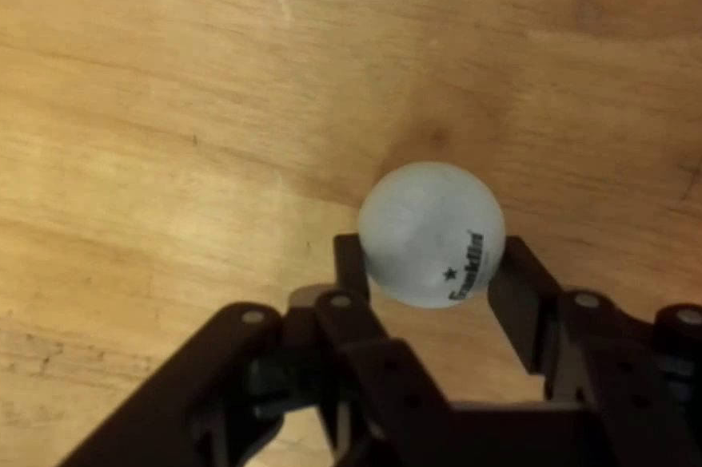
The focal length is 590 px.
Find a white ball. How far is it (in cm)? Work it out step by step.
Location: (424, 222)
Endpoints: (359, 235), (505, 235)
Apparent size = 505 - 359 = 146 px
Physical size ≈ 4.0 cm
Distance = focal length · physical size / apparent size = 590 · 4.0 / 146 = 16.2 cm
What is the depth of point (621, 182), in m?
0.210
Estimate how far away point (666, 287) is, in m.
0.217
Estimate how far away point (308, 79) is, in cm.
21.0
